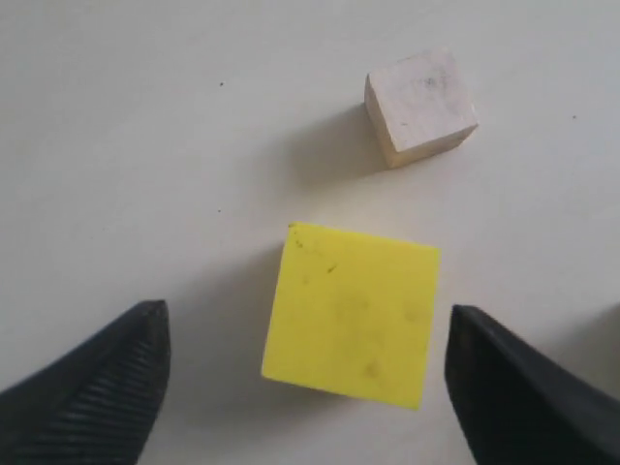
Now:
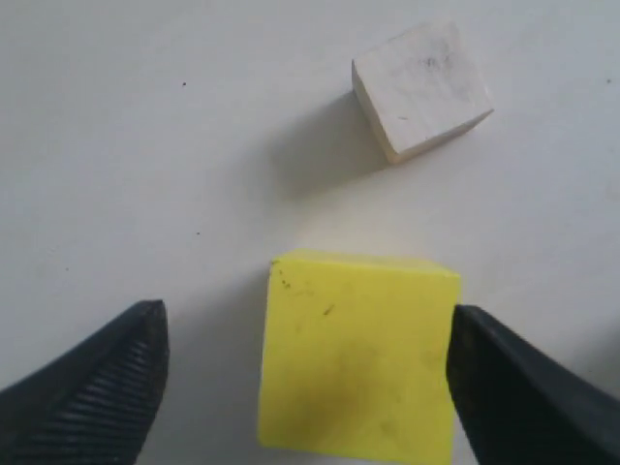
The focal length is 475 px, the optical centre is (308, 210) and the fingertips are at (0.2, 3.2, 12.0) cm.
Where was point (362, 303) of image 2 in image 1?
[360, 265]
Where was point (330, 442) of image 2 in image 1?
[323, 377]
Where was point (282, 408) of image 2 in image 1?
[286, 346]
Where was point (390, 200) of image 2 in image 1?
[387, 197]
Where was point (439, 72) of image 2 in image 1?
[436, 90]
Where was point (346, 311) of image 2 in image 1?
[346, 270]
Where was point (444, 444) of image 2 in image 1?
[417, 386]
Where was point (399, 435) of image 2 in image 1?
[381, 376]
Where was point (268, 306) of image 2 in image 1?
[282, 261]
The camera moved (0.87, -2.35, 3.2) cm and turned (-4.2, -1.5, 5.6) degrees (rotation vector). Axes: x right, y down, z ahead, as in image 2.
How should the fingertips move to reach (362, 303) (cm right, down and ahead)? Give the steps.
Match in image 1: (360, 265)
Lens distortion: small
Without the rotation = (360, 265) rotated by (4.2, 1.5, -5.6) degrees = (376, 224)
Disparity in y = 224 - 303 = -79 px
Pixels from centre = 224 - 210 = 14 px
Depth = (focal length · move down - pixels from centre · move ahead) / disparity = (475 · (-2.35) - 14 · 3.2) / (-79) = (-1116.25 - 44.8) / (-79) = -1161.05 / (-79) = 14.7 cm
Right of the camera = (x - centre x) · depth / focal length = (362 - 308) · 14.7 / 475 = 1.7 cm
Down from the camera = (y - centre y) · depth / focal length = (303 - 210) · 14.7 / 475 = 2.9 cm
Offset = (right, down, depth) - fingertips = (1.7, 2.9, 14.7) - (0.2, 3.2, 12.0) = (1.5, -0.3, 2.7) cm
Between the fingers? no
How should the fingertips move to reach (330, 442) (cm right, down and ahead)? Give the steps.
Match in image 1: (323, 377)
Lens distortion: small
Without the rotation = (323, 377) rotated by (4.2, 1.5, -5.6) degrees = (349, 336)
Disparity in y = 336 - 442 = -106 px
Pixels from centre = 336 - 210 = 126 px
Depth = (focal length · move down - pixels from centre · move ahead) / disparity = (475 · (-2.35) - 126 · 3.2) / (-106) = (-1116.25 - 403.2) / (-106) = -1519.45 / (-106) = 14.3 cm
Right of the camera = (x - centre x) · depth / focal length = (330 - 308) · 14.3 / 475 = 0.7 cm
Down from the camera = (y - centre y) · depth / focal length = (442 - 210) · 14.3 / 475 = 7.0 cm
Offset = (right, down, depth) - fingertips = (0.7, 7.0, 14.3) - (0.2, 3.2, 12.0) = (0.5, 3.8, 2.3) cm
Between the fingers? no
